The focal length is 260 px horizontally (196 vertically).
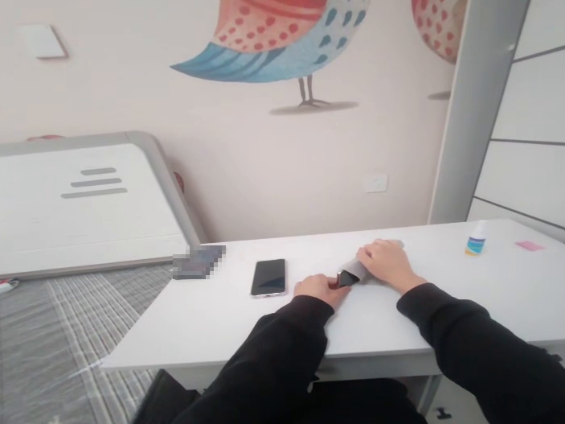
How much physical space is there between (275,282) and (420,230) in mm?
437

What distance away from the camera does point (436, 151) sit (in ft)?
3.214

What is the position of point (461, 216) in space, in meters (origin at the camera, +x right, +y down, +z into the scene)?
(0.700, 0.020, 0.943)

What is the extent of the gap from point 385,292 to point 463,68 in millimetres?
922

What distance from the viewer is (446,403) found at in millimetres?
464

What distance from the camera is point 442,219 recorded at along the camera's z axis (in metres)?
1.018

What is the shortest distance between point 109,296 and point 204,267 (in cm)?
47.8

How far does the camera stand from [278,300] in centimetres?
45.6

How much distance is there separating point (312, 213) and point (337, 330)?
0.762 meters

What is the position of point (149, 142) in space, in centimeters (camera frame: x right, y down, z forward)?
(-39.9, -27.3, 86.1)

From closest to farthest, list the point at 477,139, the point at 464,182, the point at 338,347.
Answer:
the point at 338,347
the point at 477,139
the point at 464,182

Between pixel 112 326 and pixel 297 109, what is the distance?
1.033m

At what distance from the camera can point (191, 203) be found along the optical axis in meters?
1.089

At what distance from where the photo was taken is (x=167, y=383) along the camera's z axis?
49.5 cm

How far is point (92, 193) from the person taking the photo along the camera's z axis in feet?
2.934

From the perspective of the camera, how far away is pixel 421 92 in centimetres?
90.3

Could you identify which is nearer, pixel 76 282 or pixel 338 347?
pixel 338 347

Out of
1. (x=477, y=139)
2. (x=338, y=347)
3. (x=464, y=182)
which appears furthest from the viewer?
(x=464, y=182)

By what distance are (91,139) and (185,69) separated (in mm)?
402

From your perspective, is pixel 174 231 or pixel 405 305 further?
pixel 174 231

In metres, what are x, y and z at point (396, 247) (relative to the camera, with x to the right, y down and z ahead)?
(0.217, 0.089, 0.461)

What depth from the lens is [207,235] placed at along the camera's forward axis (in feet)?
3.566
